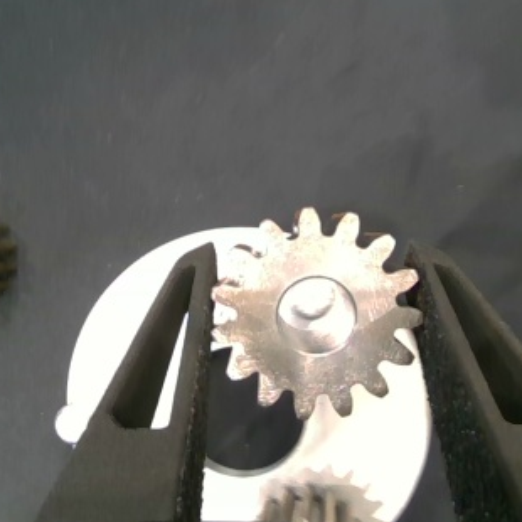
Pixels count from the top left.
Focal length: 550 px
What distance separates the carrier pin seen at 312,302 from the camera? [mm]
Maybe 109 millimeters.

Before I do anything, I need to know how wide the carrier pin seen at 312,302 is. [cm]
About 1.5 centimeters, judging by the image.

